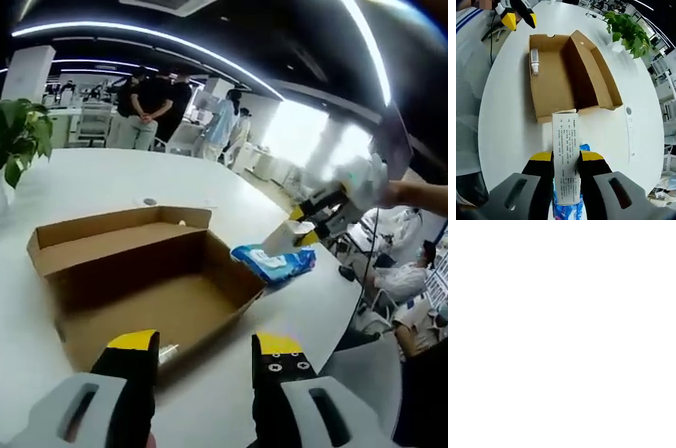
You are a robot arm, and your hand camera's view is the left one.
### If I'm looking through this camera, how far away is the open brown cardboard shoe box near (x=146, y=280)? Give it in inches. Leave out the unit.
12

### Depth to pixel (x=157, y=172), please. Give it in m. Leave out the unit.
0.76

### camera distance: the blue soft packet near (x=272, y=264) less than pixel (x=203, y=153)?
Yes

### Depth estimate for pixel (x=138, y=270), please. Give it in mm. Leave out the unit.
278

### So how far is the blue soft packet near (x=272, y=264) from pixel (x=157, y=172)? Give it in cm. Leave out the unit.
58

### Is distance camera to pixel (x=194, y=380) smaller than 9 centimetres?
No

